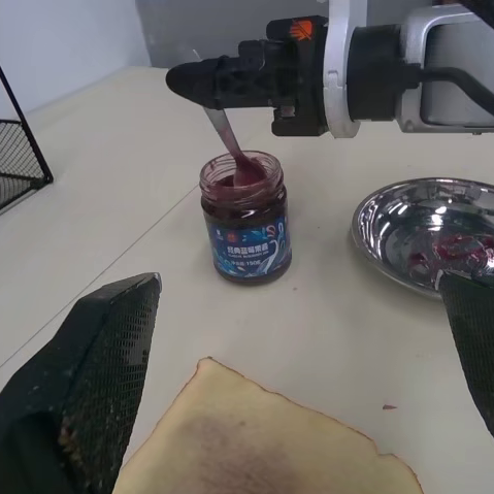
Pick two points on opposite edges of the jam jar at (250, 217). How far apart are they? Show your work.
Physical span ≈ 4.9 cm
Edges: (207, 221), (286, 214)
Span in the image = sqrt((286 - 207)^2 + (221 - 214)^2) = 79 px
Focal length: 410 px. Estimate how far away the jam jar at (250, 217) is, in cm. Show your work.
Distance = focal length * physical span / span in the image = 410 * 4.9 / 79 = 25.4 cm
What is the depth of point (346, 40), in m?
0.182
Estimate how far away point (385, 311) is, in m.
0.251
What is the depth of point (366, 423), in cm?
19.8
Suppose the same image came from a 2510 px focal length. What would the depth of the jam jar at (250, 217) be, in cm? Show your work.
Distance = focal length * physical span / span in the image = 2510 * 4.9 / 79 = 155.7 cm
